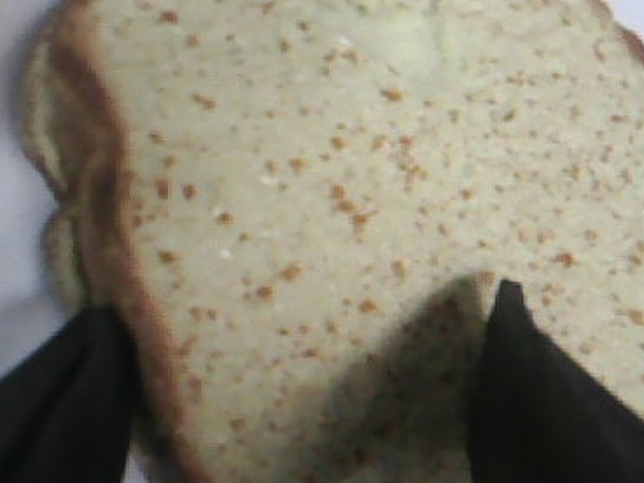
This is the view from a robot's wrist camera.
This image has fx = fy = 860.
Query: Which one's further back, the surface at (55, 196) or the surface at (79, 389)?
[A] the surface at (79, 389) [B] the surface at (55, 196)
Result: B
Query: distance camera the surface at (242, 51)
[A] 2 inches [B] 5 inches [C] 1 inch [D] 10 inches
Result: B
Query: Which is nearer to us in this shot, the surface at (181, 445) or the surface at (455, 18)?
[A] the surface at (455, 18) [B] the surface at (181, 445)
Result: B
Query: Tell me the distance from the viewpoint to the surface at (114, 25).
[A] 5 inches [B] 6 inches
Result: A
